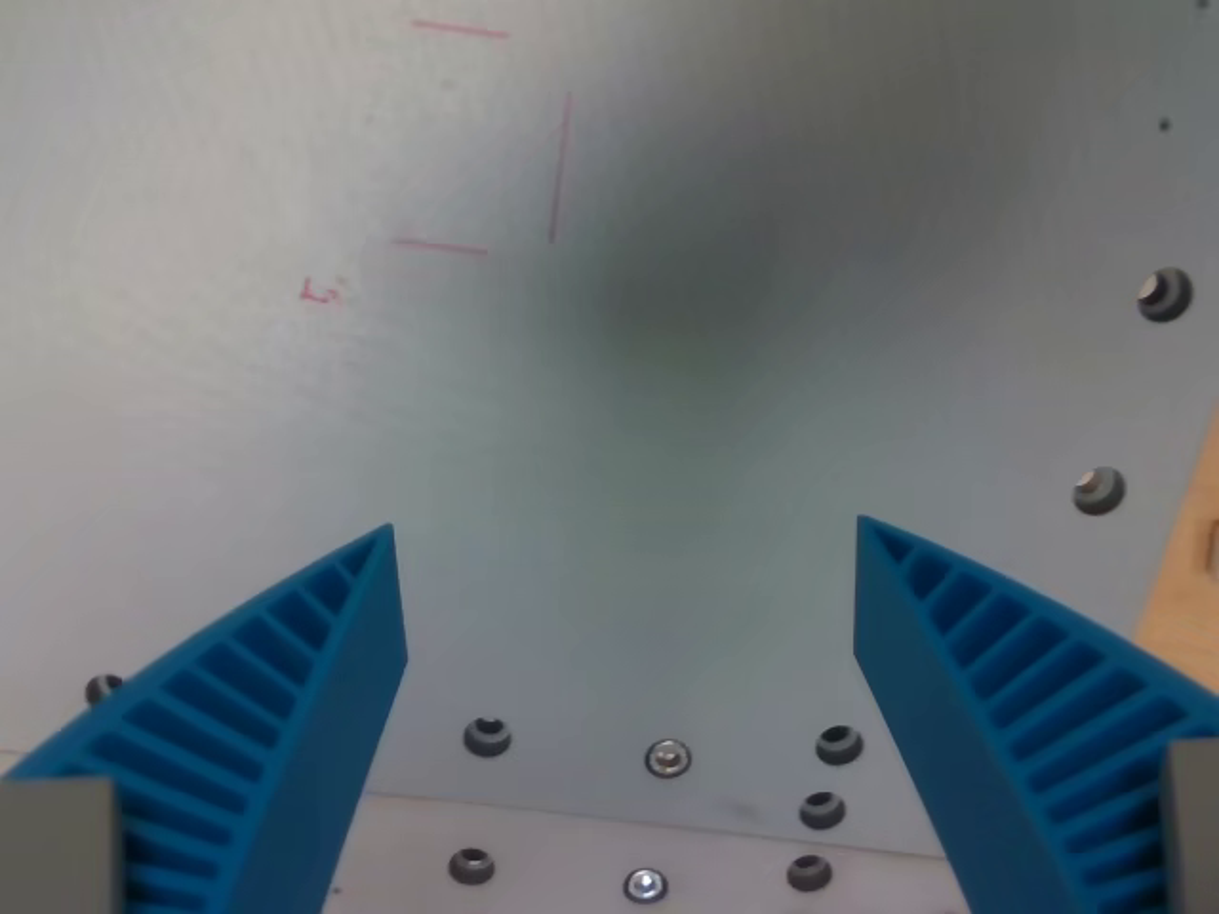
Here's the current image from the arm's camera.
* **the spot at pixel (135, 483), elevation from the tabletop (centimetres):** 0.0
